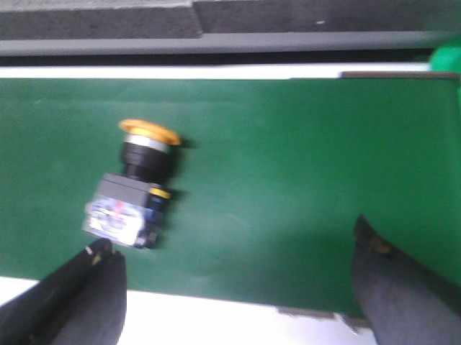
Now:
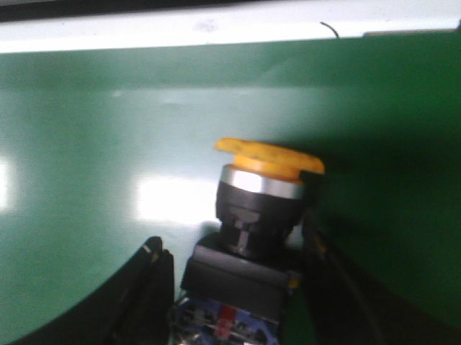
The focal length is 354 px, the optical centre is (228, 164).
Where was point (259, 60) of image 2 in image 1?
[233, 89]
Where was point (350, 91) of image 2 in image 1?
[282, 107]
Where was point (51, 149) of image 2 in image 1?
[102, 135]
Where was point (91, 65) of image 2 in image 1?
[133, 87]
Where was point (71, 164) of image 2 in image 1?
[114, 144]
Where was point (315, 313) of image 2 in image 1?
on the gripper
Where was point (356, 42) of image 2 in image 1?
[286, 82]
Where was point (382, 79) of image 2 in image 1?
[299, 101]
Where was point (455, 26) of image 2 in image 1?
[339, 77]
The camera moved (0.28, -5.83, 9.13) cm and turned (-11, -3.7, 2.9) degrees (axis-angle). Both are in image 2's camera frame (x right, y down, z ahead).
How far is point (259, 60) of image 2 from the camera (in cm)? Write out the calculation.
Same point in image 1: (233, 89)
Lens distortion: small
Without the rotation = (233, 89) rotated by (11, 3.7, -2.9) degrees = (251, 13)
Disparity in y = 13 - 60 = -47 px
Pixels from centre = 13 - 164 = -151 px
Depth = (focal length × move down - pixels from centre × move ahead) / disparity = (354 × (-5.83) - (-151) × 9.13) / (-47) = (-2063.82 - (-1378.63)) / (-47) = -685.19 / (-47) = 14.6 cm
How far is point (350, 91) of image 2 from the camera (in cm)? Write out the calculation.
Same point in image 1: (282, 107)
Lens distortion: small
Without the rotation = (282, 107) rotated by (11, 3.7, -2.9) degrees = (304, 29)
Disparity in y = 29 - 91 = -62 px
Pixels from centre = 29 - 164 = -135 px
Depth = (focal length × move down - pixels from centre × move ahead) / disparity = (354 × (-5.83) - (-135) × 9.13) / (-62) = (-2063.82 - (-1232.55)) / (-62) = -831.27 / (-62) = 13.4 cm
